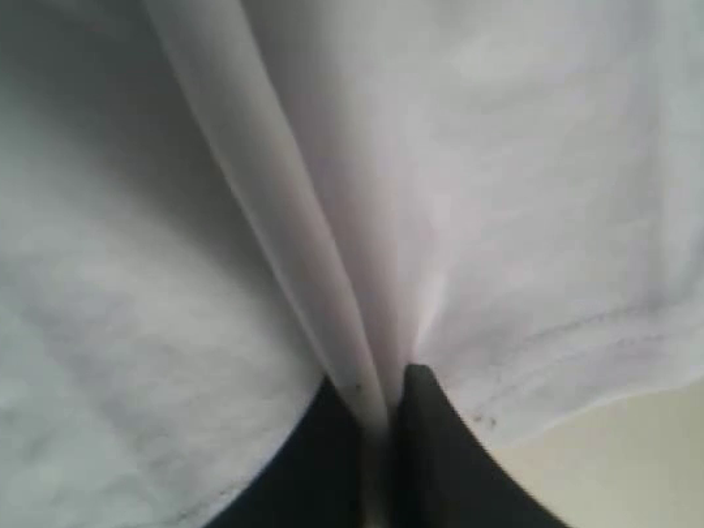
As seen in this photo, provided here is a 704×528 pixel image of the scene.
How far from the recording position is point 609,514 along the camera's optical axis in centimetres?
17.9

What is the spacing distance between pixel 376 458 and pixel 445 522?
0.090 feet

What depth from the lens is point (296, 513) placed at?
0.239ft

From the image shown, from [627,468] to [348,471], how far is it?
0.399 ft

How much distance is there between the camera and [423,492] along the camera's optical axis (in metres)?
0.078

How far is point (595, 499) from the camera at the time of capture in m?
0.177

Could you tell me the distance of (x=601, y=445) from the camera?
6.77 inches

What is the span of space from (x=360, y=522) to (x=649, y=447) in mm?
131

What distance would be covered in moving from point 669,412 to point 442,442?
0.109 metres

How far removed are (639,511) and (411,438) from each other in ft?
0.401

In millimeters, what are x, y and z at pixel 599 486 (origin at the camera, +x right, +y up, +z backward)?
(67, -60, -176)

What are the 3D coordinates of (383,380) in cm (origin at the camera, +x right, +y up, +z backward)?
(0.6, -2.0, -11.1)

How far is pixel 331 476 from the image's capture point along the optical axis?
0.266 ft

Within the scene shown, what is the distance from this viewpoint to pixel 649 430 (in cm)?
17.1

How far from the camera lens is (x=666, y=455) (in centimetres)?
17.4

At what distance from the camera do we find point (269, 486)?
0.079m

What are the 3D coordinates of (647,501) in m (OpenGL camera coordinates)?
(0.081, -0.065, -0.179)
